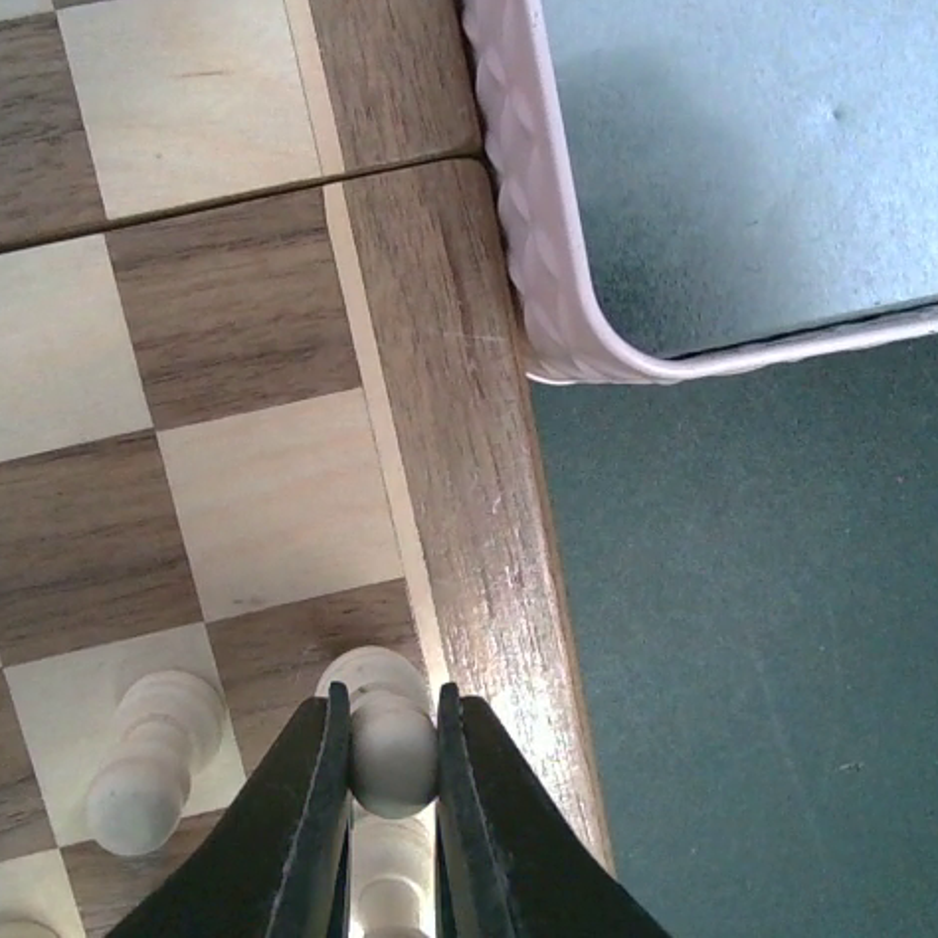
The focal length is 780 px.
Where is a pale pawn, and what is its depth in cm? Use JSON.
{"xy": [173, 715], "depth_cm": 10.8}
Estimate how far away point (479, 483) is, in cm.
11.5
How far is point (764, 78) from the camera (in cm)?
13.2
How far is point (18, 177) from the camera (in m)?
0.10
